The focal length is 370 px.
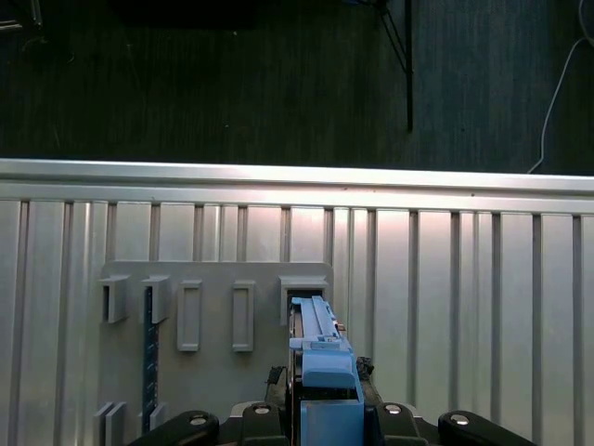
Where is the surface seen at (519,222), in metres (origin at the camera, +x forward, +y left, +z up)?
(0.346, -0.211, 0.005)

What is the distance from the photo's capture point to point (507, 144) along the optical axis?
119.2cm

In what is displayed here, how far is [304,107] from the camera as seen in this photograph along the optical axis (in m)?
1.164

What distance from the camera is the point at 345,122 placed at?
1.167m

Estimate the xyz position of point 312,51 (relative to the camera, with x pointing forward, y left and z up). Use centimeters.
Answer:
(117.8, -4.9, 56.6)

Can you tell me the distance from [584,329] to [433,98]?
3.312 feet

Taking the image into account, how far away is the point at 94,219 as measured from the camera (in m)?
0.330

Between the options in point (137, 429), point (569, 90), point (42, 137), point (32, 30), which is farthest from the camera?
point (569, 90)

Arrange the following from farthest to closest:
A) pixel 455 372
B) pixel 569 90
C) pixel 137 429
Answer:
pixel 569 90 → pixel 455 372 → pixel 137 429

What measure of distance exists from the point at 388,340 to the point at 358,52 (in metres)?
1.086

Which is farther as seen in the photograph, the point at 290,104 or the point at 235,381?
the point at 290,104

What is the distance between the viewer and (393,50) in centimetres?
119.1

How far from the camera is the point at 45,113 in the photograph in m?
1.138

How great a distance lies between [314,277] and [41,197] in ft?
0.847

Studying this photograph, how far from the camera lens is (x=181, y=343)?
31.2 cm

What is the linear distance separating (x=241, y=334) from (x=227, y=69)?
1.047m

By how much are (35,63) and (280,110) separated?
0.786m

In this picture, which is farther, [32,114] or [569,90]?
[569,90]

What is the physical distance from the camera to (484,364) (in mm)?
338

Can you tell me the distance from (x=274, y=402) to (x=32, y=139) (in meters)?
1.345

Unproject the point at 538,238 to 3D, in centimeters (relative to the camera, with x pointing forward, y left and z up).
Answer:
(34.7, -23.1, -1.1)

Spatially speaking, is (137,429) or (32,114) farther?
(32,114)

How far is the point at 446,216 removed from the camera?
1.130ft
